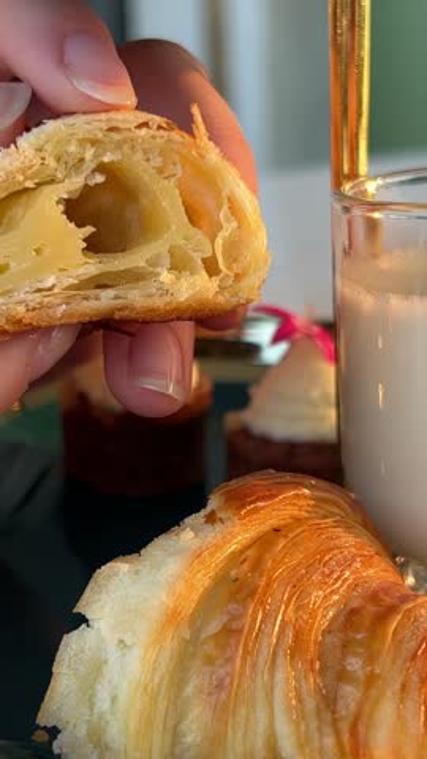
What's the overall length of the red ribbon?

Approximately 2.9 cm.

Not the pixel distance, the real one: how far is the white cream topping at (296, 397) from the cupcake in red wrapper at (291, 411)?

Approximately 0.6 cm.

